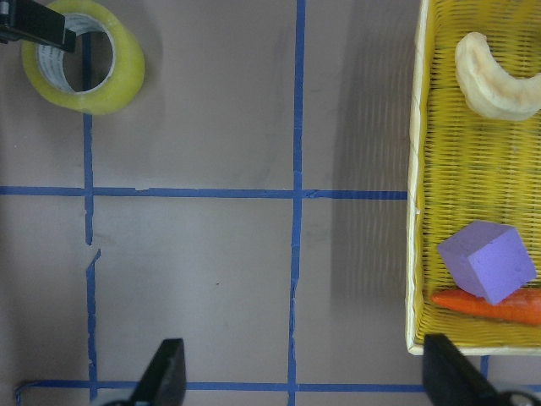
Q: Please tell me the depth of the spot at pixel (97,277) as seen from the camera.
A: About 474 millimetres from the camera.
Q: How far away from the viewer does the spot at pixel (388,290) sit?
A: Looks like 476 millimetres.
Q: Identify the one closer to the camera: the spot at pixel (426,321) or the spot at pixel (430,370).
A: That's the spot at pixel (430,370).
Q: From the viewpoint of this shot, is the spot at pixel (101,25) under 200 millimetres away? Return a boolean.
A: False
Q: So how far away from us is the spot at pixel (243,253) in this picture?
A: 471 millimetres from the camera.
